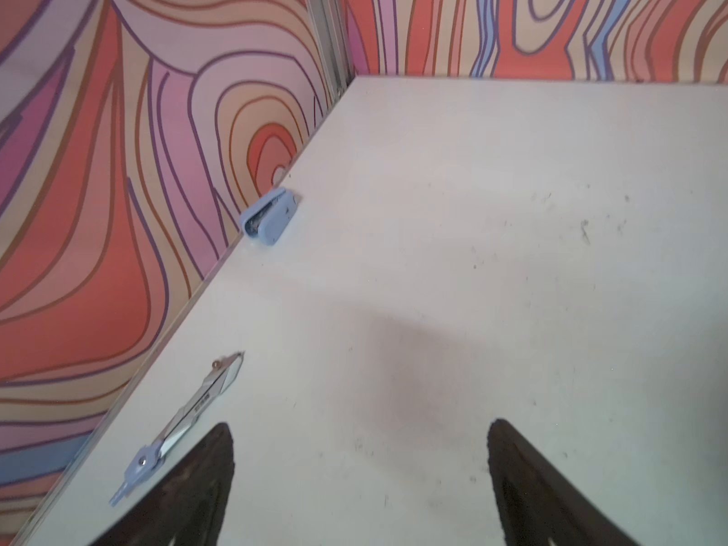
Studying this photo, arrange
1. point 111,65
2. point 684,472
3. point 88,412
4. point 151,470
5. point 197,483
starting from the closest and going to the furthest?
point 197,483 → point 684,472 → point 151,470 → point 111,65 → point 88,412

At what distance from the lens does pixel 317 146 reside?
0.383m

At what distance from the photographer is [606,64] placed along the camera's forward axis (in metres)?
0.361

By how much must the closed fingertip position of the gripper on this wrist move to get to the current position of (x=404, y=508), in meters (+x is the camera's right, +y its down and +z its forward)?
(0.026, 0.081, 0.086)

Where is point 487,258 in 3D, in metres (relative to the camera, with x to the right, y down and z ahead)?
(0.102, -0.012, 0.258)

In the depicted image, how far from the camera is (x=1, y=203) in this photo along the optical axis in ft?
0.659

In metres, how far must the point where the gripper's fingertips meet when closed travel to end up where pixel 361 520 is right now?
0.123

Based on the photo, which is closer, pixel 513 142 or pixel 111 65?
pixel 111 65

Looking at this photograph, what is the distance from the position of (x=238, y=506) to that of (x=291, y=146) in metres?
0.389

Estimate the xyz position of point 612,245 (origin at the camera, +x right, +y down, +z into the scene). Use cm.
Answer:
(19.4, -2.1, 24.5)

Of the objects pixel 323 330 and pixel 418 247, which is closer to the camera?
pixel 323 330

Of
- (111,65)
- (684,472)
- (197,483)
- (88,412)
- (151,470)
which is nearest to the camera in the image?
(197,483)

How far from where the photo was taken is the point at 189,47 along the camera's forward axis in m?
0.286

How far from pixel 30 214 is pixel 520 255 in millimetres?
375

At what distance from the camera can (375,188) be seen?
0.326m

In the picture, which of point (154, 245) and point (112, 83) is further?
point (154, 245)

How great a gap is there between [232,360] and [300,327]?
0.060m

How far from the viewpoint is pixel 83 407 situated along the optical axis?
26.8 cm

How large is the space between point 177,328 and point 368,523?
21.7 centimetres

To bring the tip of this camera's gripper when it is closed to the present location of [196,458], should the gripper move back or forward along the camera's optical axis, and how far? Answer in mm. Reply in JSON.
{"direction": "back", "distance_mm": 23}

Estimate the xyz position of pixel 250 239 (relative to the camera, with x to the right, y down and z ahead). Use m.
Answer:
(-0.119, -0.034, 0.318)

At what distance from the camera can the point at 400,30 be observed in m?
0.423

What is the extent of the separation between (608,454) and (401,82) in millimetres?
437

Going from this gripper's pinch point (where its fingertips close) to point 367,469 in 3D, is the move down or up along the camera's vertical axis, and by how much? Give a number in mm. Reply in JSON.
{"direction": "down", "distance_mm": 67}

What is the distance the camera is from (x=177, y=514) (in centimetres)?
6.2

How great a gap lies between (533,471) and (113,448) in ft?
0.956

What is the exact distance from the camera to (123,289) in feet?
0.919
